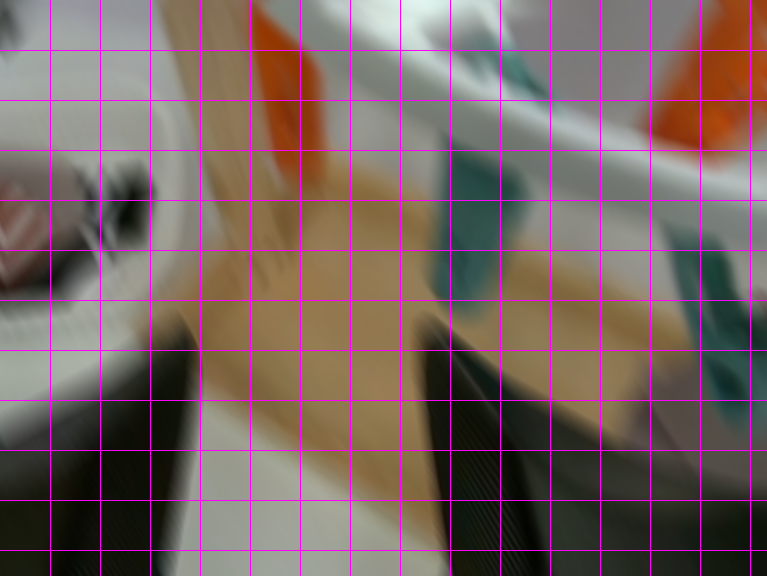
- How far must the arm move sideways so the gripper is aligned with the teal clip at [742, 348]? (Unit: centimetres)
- Right by 9.7 centimetres
